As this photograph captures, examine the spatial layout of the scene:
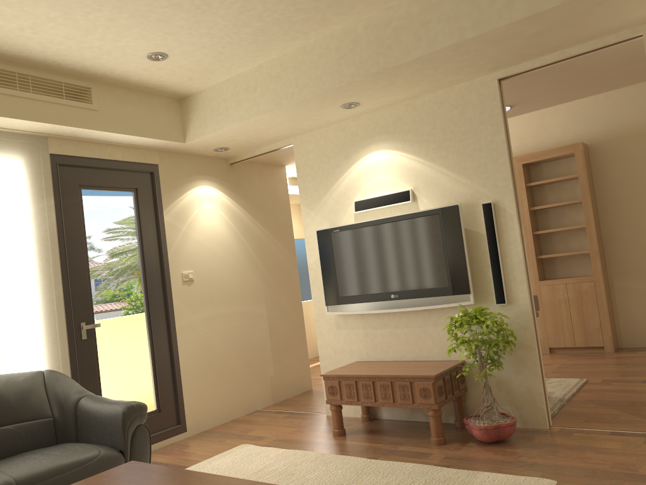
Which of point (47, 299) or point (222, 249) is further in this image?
point (222, 249)

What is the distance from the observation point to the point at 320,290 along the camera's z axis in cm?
513

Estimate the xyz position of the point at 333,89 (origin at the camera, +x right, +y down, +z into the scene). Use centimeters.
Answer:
(8, -111, 406)

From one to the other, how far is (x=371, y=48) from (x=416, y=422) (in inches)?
114

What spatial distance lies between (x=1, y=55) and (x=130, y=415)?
2529 millimetres

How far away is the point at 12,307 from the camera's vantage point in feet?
12.9

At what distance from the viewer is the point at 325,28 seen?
3952mm

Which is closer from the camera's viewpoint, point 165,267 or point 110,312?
point 110,312

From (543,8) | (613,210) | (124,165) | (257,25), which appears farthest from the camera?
(613,210)

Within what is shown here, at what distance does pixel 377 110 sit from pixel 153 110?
1.91 m

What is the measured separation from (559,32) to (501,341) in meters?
2.15

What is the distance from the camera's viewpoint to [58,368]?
4124 millimetres

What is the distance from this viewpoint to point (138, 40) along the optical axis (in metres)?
3.77

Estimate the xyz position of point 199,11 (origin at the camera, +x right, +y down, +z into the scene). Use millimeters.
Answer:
(-773, -1438, 3489)

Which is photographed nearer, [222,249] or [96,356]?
[96,356]

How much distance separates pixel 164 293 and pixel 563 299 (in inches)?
181

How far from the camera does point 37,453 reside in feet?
10.6

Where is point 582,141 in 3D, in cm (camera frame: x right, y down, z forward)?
(314, -123, 677)

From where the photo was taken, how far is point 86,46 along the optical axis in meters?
3.77

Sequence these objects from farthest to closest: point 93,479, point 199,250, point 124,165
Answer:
point 199,250 > point 124,165 > point 93,479

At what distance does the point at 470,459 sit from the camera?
3567 millimetres

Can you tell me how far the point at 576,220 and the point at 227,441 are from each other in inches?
191

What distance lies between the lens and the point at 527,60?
394 cm
